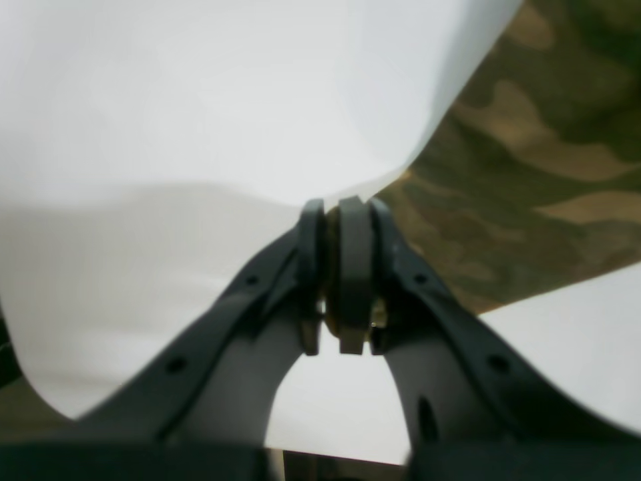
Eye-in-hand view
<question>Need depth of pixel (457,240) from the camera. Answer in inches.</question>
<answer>Somewhere near 6.2 inches.</answer>
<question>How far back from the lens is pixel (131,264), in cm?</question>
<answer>The camera is 22.0 centimetres from pixel (131,264).</answer>
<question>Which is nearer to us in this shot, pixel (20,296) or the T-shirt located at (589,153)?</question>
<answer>The T-shirt located at (589,153) is closer to the camera.</answer>
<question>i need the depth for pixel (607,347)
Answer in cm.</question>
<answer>Depth: 14.5 centimetres.</answer>
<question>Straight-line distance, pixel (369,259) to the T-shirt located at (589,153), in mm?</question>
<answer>Somewhere around 114 millimetres.</answer>
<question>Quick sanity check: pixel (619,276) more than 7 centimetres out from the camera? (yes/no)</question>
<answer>yes</answer>
